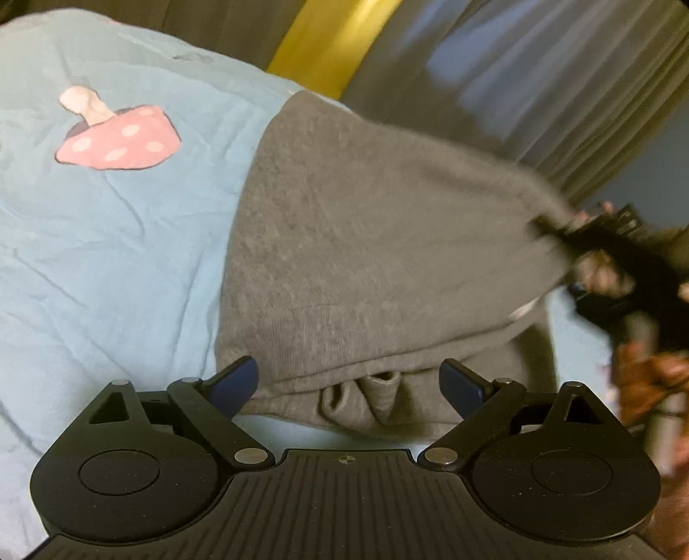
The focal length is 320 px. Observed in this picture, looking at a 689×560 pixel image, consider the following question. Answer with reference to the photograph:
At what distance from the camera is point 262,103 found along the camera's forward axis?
325 mm

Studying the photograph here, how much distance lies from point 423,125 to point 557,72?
2.250 feet

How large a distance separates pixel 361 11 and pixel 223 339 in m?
1.131

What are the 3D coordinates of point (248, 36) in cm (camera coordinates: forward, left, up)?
(81.1, 34.2, 85.1)

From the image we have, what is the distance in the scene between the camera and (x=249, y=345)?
0.149 meters

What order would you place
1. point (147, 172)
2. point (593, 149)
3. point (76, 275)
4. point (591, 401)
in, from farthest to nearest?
point (593, 149), point (147, 172), point (76, 275), point (591, 401)

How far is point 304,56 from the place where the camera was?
0.900 metres

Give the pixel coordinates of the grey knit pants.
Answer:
[366,258]

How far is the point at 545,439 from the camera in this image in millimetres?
59

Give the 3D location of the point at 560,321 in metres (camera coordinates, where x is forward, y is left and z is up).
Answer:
(0.450, -0.350, -0.057)

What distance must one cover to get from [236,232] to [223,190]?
0.042m

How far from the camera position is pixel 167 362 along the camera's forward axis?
13.3 centimetres

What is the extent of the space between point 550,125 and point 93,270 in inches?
64.31

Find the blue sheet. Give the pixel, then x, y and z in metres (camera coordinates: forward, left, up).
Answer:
(120, 241), at (0.147, 0.128, 0.026)

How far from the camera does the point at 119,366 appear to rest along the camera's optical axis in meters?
0.117

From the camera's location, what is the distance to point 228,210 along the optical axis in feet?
0.665

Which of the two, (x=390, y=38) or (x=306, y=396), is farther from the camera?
(x=390, y=38)

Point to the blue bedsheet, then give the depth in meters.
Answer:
(107, 258), 0.138 meters

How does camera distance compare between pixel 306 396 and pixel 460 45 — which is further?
pixel 460 45

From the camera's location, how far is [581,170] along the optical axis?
1.279 meters
